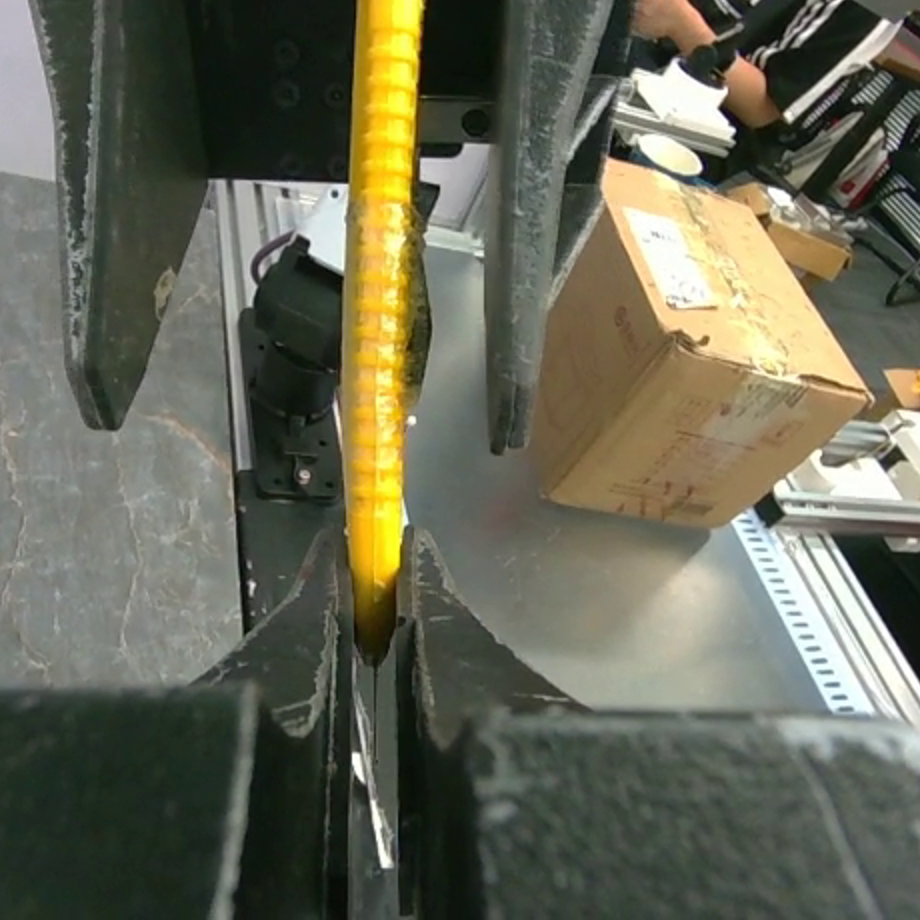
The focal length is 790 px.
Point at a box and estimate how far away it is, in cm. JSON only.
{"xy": [693, 375], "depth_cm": 55.4}
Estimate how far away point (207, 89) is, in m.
0.156
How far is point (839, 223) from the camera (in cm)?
309.5
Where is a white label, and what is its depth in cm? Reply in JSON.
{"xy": [681, 279], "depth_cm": 60.2}
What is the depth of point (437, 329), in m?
0.778
